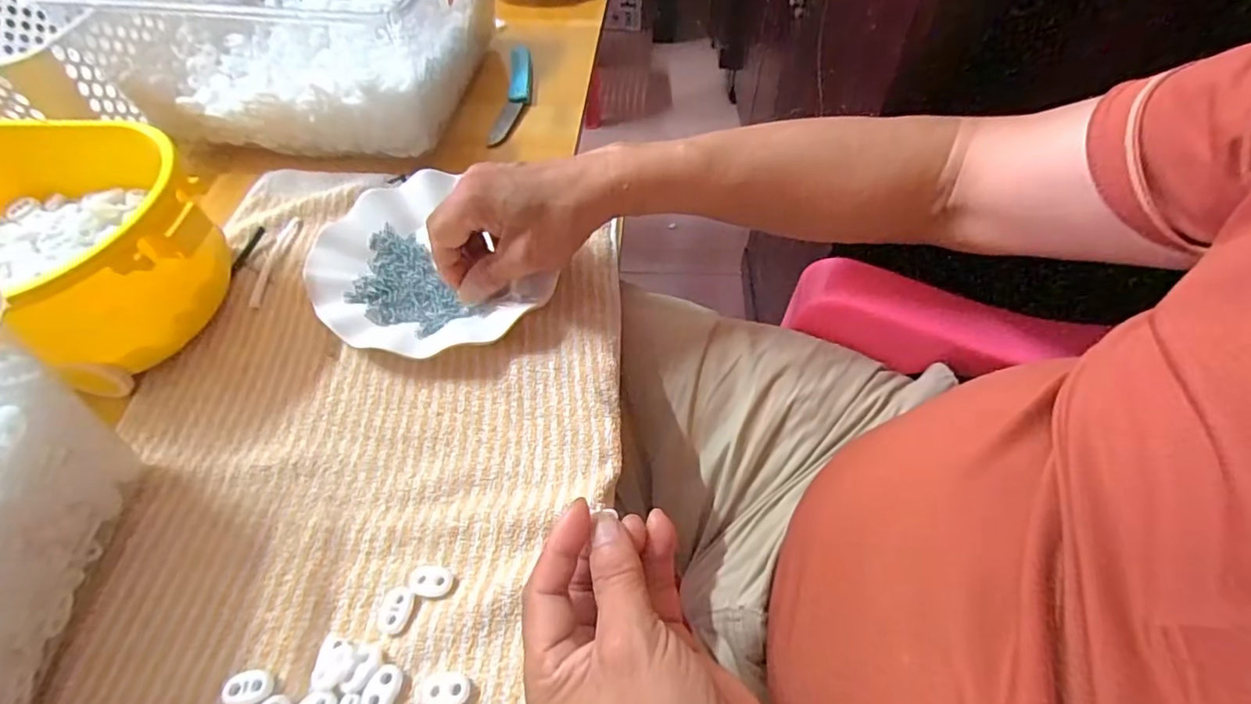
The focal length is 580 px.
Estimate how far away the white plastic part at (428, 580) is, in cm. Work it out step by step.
Opposite edges: (407, 581), (454, 581)
Real size ≈ 2.6 cm
Size in the image = 454 - 407 = 47 px
Distance = focal length · real size / size in the image = 580 · 2.6 / 47 = 32.1 cm
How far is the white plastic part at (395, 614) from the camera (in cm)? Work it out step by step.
Opposite edges: (407, 587), (384, 634)
Real size ≈ 2.8 cm
Size in the image = √((407 - 384)² + (634 - 587)²) = 52 px
Distance = focal length · real size / size in the image = 580 · 2.8 / 52 = 31.2 cm
